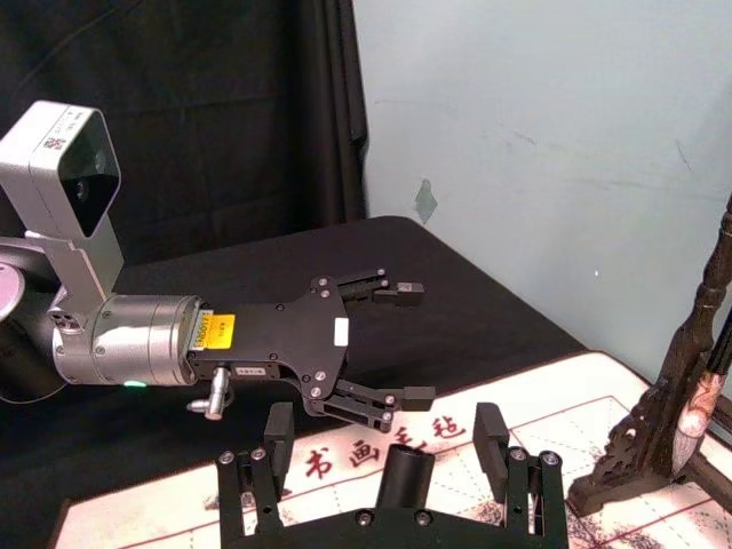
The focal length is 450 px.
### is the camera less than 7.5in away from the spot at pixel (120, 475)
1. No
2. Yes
1.

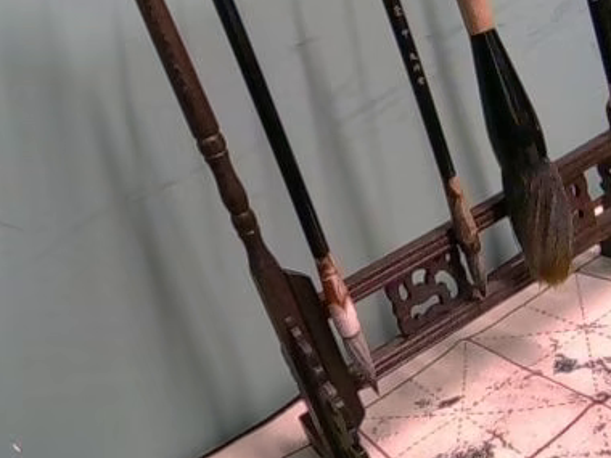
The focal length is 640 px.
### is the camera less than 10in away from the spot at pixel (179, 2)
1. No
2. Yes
1.

